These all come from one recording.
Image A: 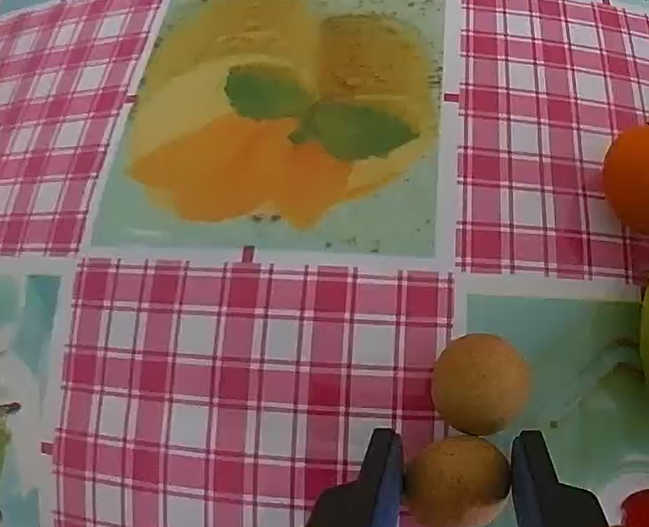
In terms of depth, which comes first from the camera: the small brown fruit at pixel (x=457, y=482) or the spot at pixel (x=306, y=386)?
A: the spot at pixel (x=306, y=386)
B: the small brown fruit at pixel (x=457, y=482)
B: the small brown fruit at pixel (x=457, y=482)
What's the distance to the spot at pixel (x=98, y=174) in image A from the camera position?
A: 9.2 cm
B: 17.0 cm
B: 17.0 cm
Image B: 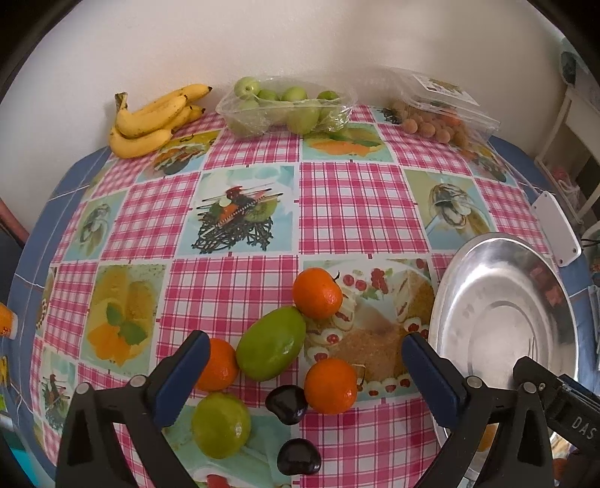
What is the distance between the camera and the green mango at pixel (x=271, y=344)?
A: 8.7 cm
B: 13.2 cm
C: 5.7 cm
B: 13.2 cm
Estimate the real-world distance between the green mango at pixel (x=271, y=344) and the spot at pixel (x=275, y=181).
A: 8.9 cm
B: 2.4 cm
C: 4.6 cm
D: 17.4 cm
D: 17.4 cm
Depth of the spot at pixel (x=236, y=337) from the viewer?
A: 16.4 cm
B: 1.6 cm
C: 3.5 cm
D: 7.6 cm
A: 16.4 cm
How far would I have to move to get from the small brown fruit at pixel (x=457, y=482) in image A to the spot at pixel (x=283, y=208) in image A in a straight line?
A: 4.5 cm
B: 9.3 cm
B: 9.3 cm
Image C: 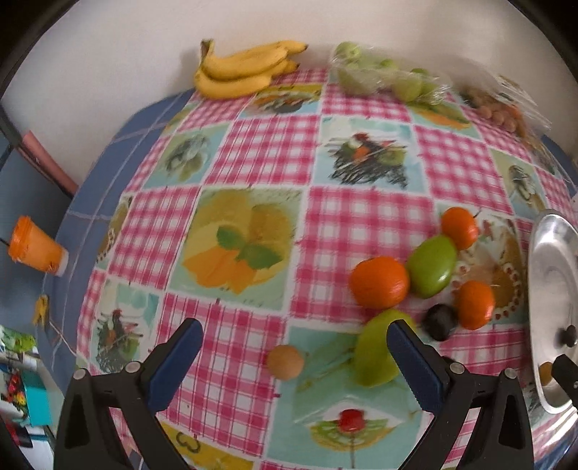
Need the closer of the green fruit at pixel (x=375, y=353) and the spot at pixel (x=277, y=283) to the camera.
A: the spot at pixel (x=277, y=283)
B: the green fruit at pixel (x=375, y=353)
B: the green fruit at pixel (x=375, y=353)
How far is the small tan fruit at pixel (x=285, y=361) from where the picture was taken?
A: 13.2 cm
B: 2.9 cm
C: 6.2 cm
A: 13.2 cm
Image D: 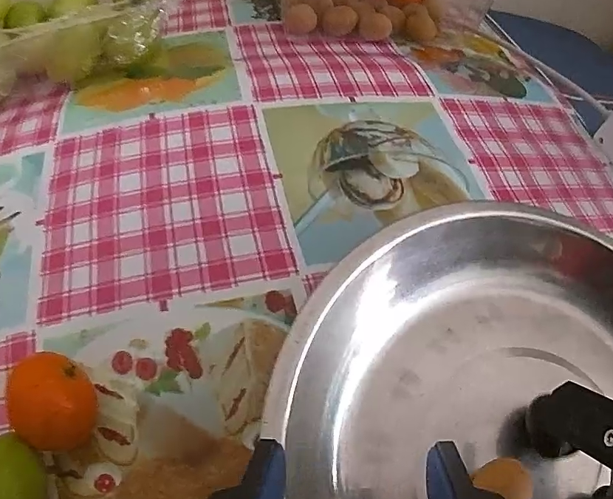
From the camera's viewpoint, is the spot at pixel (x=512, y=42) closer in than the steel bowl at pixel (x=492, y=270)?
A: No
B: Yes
A: No
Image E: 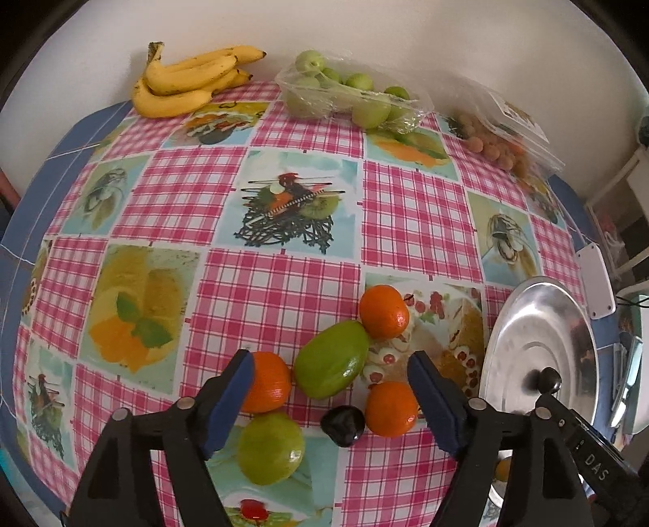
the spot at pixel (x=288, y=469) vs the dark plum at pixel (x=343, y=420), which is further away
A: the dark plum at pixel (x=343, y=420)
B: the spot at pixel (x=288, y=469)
A: the dark plum at pixel (x=343, y=420)
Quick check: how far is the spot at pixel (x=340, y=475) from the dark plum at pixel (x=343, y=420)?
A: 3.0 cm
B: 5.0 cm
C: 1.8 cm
B: 5.0 cm
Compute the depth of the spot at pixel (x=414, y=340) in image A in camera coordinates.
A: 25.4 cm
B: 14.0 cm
B: 14.0 cm
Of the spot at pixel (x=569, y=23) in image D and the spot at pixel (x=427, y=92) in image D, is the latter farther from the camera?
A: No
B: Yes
A: No
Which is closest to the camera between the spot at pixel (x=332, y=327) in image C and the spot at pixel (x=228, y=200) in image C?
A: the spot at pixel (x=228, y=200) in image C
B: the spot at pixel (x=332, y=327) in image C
B: the spot at pixel (x=332, y=327) in image C
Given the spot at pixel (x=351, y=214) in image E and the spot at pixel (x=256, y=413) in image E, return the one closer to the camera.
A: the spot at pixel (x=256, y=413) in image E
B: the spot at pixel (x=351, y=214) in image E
A: the spot at pixel (x=256, y=413) in image E
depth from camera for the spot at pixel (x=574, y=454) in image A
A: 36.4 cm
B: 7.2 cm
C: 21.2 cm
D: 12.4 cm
D: 12.4 cm
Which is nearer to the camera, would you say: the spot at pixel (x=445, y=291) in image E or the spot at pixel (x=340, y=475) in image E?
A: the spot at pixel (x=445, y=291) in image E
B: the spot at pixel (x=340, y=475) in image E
B: the spot at pixel (x=340, y=475) in image E
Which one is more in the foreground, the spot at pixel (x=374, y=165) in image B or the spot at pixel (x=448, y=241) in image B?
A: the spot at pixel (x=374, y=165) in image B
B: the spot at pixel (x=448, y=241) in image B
B: the spot at pixel (x=448, y=241) in image B
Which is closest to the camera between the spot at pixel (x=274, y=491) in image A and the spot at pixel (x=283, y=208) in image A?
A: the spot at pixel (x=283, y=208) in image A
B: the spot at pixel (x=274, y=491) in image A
B: the spot at pixel (x=274, y=491) in image A
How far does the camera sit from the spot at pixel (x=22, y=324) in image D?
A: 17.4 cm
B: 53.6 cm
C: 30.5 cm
A: 17.4 cm
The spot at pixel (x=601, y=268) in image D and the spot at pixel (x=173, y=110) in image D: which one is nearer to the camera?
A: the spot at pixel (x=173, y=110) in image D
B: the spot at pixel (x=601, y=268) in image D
B: the spot at pixel (x=601, y=268) in image D
